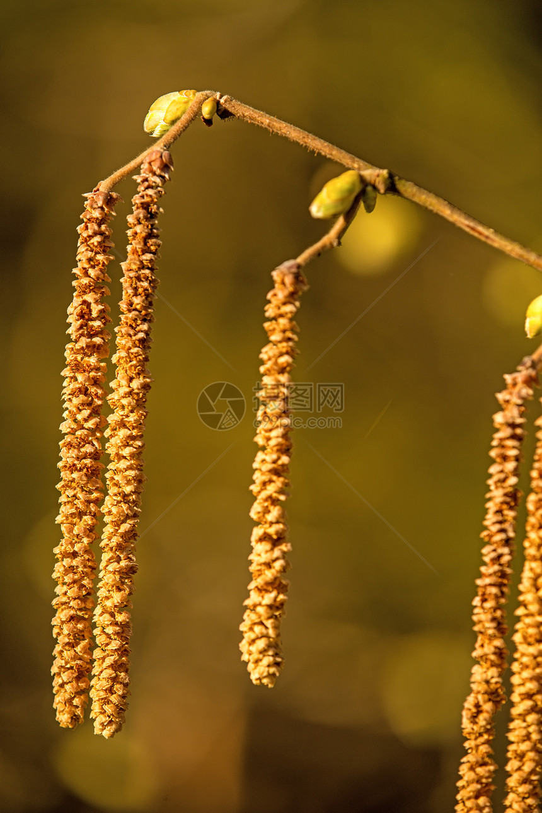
The golden catkin at pixel (126, 450) has a depth from the camera of 3.9 in.
The yellow-green bud at pixel (166, 111) is at a depth of 4.2 in.
Relative to the camera, point (77, 515) sits at a depth of 4.0 in.
